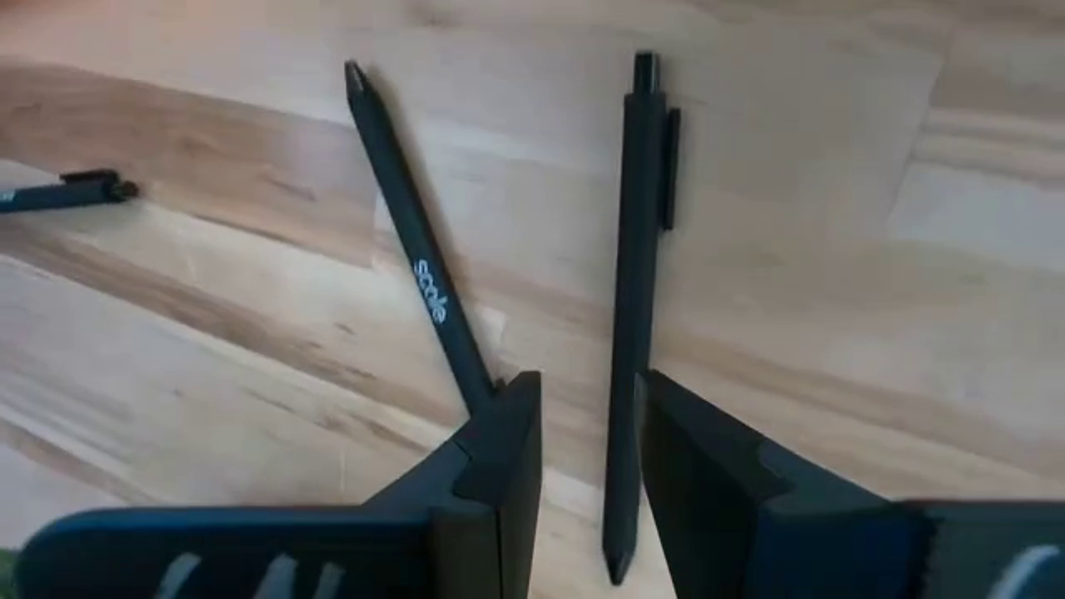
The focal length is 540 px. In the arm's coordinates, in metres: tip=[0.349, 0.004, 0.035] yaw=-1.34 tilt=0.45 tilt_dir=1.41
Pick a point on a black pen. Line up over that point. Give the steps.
Black pen: at (363, 100)
Going straight down, the gripper lands at: (639, 345)
Offset right in the image: about -0.083 m
Offset up in the image: about 0.067 m
Image right, in the arm's axes = (cos(yaw), sin(yaw)) = (cos(-1.34), sin(-1.34)) = (0.229, -0.973)
Image up, in the arm's axes = (-sin(yaw), cos(yaw)) = (0.973, 0.229)
Move = offset right * image right + offset up * image up = -0.083 * (0.229, -0.973) + 0.067 * (0.973, 0.229) = (0.046, 0.096) m
Goal = tip + move = (0.349, 0.004) + (0.046, 0.096) = (0.395, 0.100) m
Distance to move = sqrt(0.046^2 + 0.096^2) = 0.106 m
Lined up to begin with (within 0.02 m)? 0.106 >= 0.02, so no
